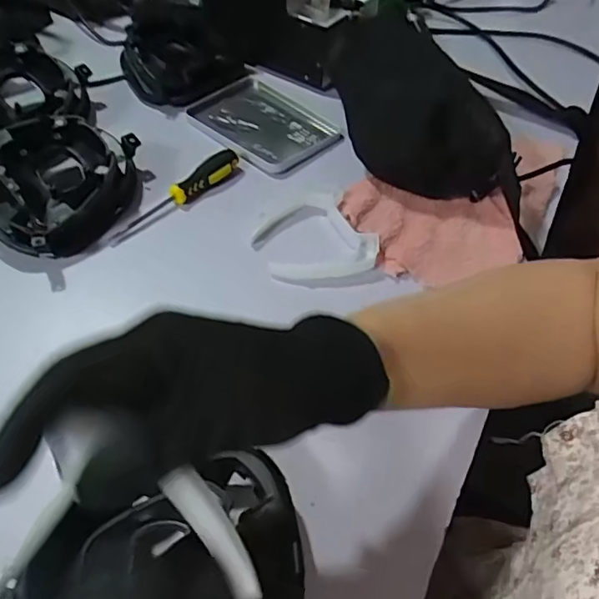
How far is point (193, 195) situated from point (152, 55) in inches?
9.55

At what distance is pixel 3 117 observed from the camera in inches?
21.88

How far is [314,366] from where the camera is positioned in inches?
10.37

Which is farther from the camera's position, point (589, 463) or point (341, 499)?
point (341, 499)

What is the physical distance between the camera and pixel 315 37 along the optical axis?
24.33 inches

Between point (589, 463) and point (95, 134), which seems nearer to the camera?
point (589, 463)

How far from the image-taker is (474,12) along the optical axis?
828 mm

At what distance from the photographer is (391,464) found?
13.99 inches

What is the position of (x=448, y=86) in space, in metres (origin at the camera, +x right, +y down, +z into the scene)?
(0.148, -0.212, 0.544)

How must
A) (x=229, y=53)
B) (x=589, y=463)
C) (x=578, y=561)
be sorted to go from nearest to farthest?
(x=578, y=561) → (x=589, y=463) → (x=229, y=53)

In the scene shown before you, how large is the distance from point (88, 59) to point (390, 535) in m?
0.698

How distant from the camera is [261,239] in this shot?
504 millimetres

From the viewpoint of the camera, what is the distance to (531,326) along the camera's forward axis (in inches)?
13.52

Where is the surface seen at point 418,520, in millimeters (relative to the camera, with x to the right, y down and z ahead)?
(75, 139, 345)

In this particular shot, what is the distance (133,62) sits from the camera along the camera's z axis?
0.652 meters

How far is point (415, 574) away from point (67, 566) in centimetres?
19.7

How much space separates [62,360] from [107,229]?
1.053 feet

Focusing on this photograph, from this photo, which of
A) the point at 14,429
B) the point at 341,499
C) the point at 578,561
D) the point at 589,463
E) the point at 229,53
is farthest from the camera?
the point at 229,53

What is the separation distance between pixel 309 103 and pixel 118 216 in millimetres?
274

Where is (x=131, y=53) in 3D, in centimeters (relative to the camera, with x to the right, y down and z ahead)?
(-20.0, -29.3, 65.4)

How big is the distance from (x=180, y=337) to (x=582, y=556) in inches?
7.41

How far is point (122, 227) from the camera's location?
498 millimetres

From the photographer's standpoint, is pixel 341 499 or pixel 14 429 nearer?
pixel 14 429
